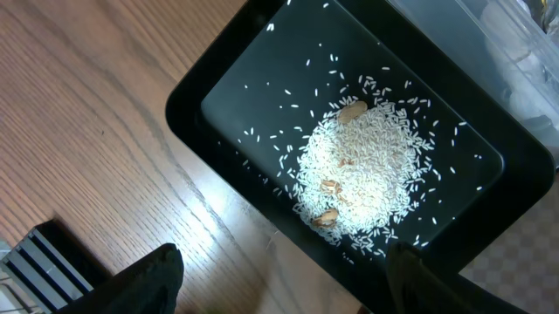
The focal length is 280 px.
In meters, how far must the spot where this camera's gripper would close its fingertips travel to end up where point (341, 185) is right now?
0.176

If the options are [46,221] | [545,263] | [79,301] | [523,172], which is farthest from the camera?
[46,221]

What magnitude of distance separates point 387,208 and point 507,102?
133mm

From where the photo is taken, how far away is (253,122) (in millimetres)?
265

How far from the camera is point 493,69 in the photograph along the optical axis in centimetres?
23.1

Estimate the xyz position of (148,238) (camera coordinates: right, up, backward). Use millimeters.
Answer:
(-137, -83, -291)

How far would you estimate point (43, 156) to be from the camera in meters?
0.288

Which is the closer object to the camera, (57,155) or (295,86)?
(295,86)

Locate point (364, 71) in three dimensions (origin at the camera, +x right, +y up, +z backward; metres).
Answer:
(0.074, 0.076, -0.252)

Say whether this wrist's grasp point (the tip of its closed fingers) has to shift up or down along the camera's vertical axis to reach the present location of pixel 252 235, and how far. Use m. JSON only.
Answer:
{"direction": "down", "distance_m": 0.044}

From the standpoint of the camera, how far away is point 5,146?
28.9 centimetres

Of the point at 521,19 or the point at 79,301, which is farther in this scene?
the point at 521,19

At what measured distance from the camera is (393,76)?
25.1 centimetres

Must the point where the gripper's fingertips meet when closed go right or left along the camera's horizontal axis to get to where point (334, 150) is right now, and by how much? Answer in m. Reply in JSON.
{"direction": "right", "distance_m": 0.049}

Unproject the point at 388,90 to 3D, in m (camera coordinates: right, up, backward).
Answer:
(0.095, 0.060, -0.253)

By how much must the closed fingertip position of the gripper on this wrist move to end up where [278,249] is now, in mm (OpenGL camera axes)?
(-3, -58, -186)

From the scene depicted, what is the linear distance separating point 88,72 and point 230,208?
7.53 inches

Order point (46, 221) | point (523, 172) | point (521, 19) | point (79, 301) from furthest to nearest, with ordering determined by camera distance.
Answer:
point (46, 221) > point (523, 172) > point (521, 19) > point (79, 301)

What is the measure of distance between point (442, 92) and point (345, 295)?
0.693 ft

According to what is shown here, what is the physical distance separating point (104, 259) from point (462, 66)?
39.0 cm

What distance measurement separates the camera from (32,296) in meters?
0.287

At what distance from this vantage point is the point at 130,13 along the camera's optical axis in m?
0.265

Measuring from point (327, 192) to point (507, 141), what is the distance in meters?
0.156

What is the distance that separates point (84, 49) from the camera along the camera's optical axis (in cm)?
27.2

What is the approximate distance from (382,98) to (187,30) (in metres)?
0.190

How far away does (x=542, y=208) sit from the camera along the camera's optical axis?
0.254 m
